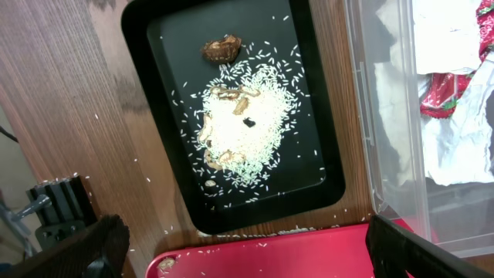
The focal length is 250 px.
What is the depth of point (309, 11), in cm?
26.5
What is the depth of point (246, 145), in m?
0.315
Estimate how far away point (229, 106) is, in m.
0.303
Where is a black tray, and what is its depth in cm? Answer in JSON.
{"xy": [168, 27], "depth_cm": 28.3}
